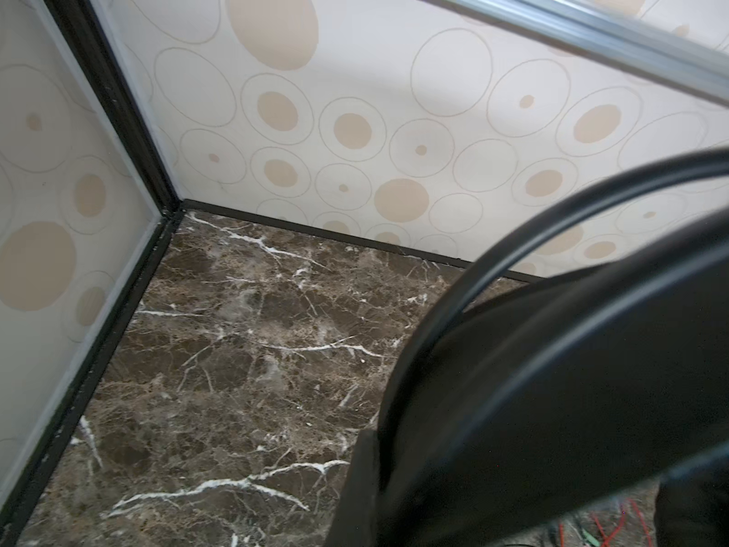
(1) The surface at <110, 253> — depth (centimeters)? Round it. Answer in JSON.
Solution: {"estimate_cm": 52}
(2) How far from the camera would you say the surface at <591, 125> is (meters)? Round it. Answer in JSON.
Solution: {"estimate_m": 0.41}
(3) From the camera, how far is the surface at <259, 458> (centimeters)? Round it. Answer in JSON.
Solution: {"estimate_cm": 43}
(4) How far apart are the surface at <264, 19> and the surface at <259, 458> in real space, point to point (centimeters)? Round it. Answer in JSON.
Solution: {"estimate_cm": 52}
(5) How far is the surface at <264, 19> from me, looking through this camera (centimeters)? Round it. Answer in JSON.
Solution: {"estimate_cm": 37}
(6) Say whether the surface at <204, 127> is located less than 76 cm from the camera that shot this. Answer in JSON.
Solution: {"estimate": true}
